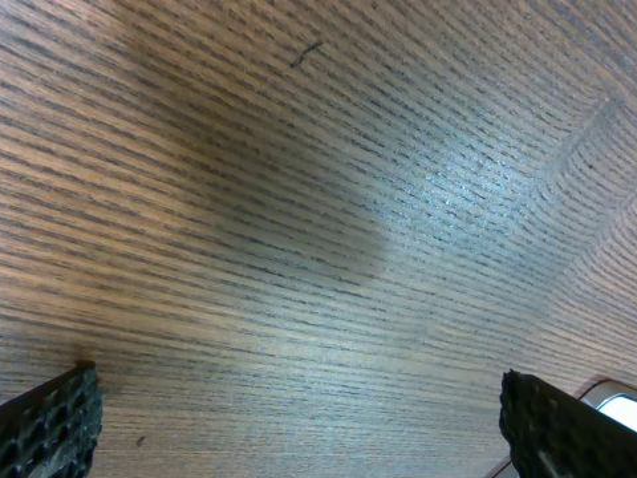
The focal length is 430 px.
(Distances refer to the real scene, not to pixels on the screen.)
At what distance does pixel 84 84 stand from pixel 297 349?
79 millimetres

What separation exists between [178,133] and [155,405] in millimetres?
71

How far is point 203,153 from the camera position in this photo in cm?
7.9

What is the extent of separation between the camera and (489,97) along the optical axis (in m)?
0.093

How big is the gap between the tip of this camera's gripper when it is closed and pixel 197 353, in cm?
2.8

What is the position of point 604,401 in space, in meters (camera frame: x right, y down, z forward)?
(0.122, 0.070, 0.185)

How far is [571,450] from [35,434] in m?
0.093

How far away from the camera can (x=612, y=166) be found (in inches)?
4.68

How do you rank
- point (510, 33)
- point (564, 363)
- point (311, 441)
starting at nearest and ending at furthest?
1. point (510, 33)
2. point (311, 441)
3. point (564, 363)

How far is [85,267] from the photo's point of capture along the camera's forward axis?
0.270 ft

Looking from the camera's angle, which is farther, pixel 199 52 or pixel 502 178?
pixel 502 178

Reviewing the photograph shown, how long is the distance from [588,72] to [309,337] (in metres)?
0.092

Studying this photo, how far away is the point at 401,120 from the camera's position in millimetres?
89

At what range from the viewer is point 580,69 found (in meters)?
0.098

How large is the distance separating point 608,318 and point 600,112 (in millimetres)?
91

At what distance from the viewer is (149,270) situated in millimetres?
87

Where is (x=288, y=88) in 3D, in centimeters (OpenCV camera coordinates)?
(-0.5, -2.7, 7.8)

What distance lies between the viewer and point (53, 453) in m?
0.080

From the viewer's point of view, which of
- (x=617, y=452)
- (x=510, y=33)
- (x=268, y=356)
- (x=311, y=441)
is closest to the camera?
(x=617, y=452)

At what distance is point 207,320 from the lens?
99 millimetres

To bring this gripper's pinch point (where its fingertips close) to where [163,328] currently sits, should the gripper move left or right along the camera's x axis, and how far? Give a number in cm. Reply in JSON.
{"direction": "left", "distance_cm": 3.2}

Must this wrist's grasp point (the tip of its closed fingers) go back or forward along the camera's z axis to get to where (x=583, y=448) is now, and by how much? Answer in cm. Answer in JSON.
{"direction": "back", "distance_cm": 2.2}

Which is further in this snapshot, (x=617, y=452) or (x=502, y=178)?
(x=502, y=178)

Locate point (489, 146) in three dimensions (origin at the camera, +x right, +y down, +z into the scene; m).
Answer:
(0.039, -0.021, 0.100)

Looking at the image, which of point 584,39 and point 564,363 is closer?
point 584,39

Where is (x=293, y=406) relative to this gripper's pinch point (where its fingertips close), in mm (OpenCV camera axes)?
(-4, 15, 31)

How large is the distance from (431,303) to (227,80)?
3.24 inches
